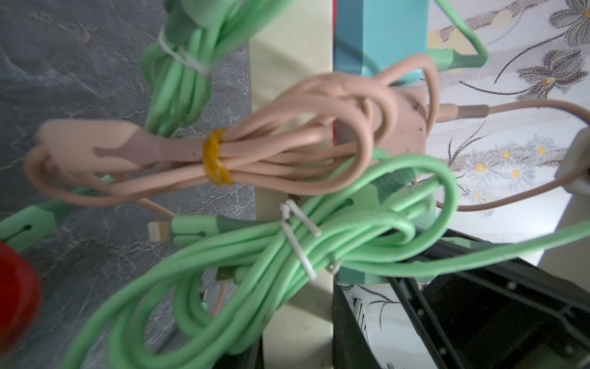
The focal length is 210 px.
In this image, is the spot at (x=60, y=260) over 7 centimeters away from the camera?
Yes
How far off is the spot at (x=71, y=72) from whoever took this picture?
The distance between the camera and the spot at (x=71, y=72) comes out to 10.3 centimeters.
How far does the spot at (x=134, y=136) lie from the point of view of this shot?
Relative to the camera, the spot at (x=134, y=136) sits at a depth of 6.3 centimeters.
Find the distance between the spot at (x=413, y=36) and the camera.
As far as I can tell, the spot at (x=413, y=36) is 7.5 centimeters from the camera.
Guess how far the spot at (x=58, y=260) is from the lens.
Relative to the camera, the spot at (x=58, y=260) sits at a depth of 9.0 centimeters.
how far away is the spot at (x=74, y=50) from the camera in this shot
The spot at (x=74, y=50) lies at roughly 10.5 centimeters from the camera.
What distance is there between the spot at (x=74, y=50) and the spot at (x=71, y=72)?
The spot at (x=74, y=50) and the spot at (x=71, y=72) are 1.2 centimeters apart.
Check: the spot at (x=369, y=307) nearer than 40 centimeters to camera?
No
